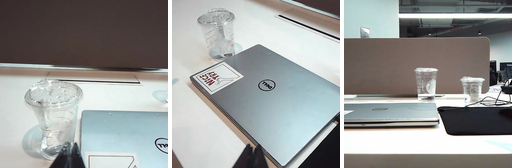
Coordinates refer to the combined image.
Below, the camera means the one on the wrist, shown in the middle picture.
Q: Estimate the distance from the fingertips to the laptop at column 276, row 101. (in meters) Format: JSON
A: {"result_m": 0.340}
